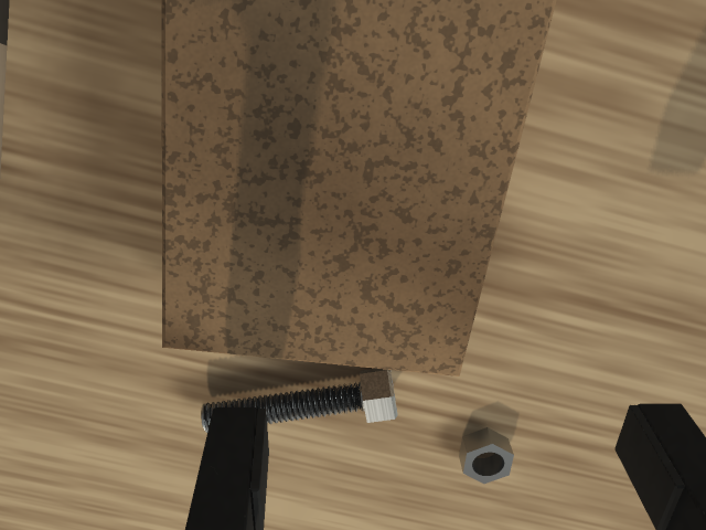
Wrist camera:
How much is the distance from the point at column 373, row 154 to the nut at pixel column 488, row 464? about 109 mm
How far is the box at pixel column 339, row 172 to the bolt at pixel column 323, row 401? about 72 mm
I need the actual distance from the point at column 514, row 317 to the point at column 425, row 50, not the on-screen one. about 81 mm
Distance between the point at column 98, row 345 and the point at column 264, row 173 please about 80 mm
